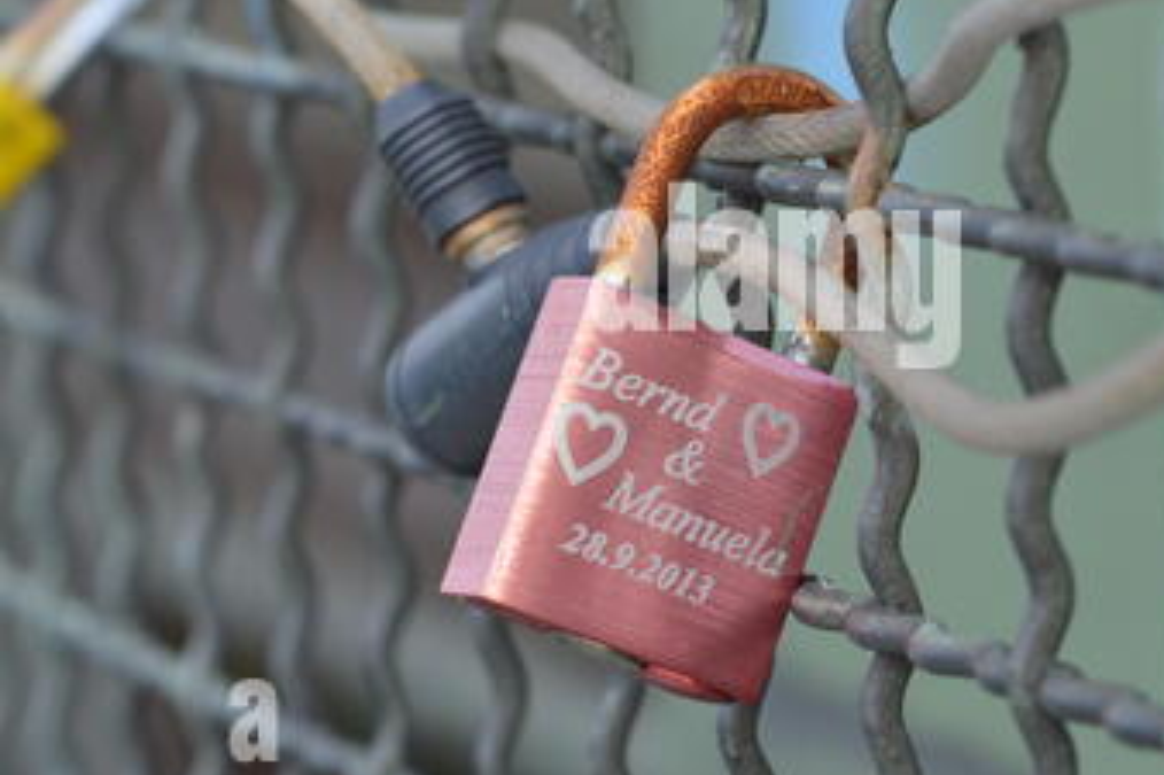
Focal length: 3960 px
[request] need width of the pink padlock near 656,452
Use centimeters. No need to be exact.
[reply] 4 cm.
[request] what is distance of the rusty padlock shackle to the camera
Use centimeters. No need to be exact.
[reply] 44 cm.
[request] The rusty padlock shackle — how long is it? Use centimeters. No need to be exact.
[reply] 3 cm.
[request] Check the length of the pink padlock near 656,452. Use centimeters. No need to be exact.
[reply] 6 cm.
